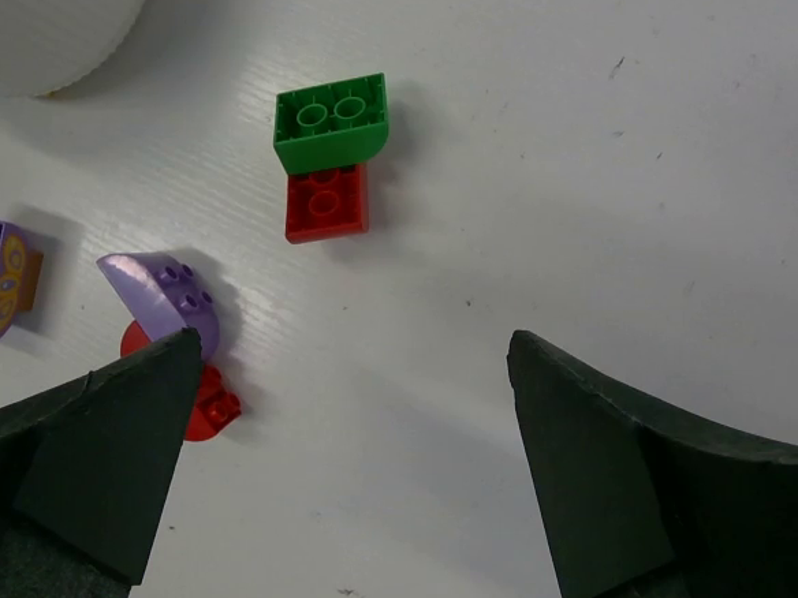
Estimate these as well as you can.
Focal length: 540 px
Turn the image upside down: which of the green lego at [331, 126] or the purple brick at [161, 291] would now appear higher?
the purple brick

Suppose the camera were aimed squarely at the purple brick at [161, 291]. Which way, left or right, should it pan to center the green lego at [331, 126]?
right

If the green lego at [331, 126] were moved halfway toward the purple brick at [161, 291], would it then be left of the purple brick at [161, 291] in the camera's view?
no

